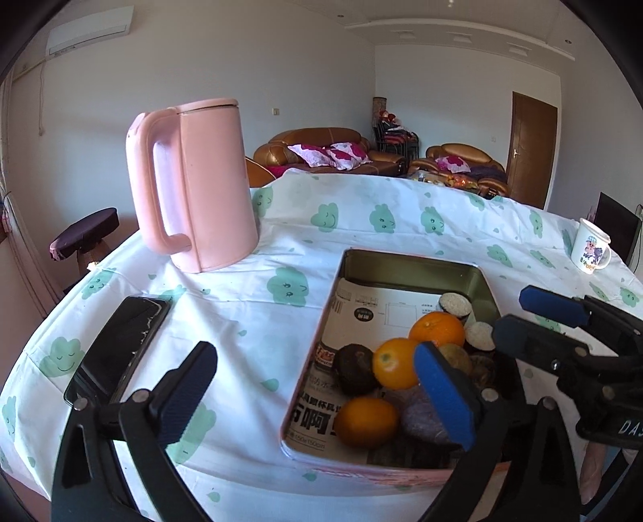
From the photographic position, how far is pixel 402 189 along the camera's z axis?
0.414 metres

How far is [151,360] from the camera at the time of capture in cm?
18.1

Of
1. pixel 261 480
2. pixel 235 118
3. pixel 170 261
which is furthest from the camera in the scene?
pixel 170 261

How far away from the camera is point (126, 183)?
153.6 cm

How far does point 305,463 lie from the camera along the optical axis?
95 mm

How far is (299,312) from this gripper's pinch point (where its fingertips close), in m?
0.106

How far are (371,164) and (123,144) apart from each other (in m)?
2.839

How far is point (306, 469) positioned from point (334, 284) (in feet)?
0.459

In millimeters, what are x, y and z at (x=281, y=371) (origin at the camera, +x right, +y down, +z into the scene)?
(-26, 76, 183)

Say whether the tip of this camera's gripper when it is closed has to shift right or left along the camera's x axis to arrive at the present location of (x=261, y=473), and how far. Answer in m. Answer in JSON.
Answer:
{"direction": "left", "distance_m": 0.033}

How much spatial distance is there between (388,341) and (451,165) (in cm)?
370.5

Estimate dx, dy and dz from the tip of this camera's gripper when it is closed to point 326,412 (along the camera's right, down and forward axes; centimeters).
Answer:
(0.9, 5.9, 1.9)

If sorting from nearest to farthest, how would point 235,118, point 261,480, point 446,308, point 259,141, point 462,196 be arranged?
point 261,480 < point 446,308 < point 235,118 < point 462,196 < point 259,141

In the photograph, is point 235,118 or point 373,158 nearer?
point 235,118

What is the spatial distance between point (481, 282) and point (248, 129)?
2771mm

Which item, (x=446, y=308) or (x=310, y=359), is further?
(x=446, y=308)

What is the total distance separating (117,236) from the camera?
1631 millimetres

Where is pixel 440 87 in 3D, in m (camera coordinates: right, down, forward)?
(2.202, -3.277, 2.925)

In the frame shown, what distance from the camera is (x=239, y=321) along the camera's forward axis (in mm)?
225

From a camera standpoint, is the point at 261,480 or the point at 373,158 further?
the point at 373,158

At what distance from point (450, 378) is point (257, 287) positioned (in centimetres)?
22.0

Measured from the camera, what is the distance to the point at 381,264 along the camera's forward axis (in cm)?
25.2

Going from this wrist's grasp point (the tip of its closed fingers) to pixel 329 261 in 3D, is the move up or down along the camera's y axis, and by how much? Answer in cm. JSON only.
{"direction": "up", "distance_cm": 5.1}

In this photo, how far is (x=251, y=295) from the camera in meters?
0.253

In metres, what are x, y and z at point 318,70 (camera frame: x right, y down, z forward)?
(0.055, -2.864, 2.570)

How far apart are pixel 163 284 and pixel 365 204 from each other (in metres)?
0.340

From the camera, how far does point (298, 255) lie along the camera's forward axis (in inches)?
12.06
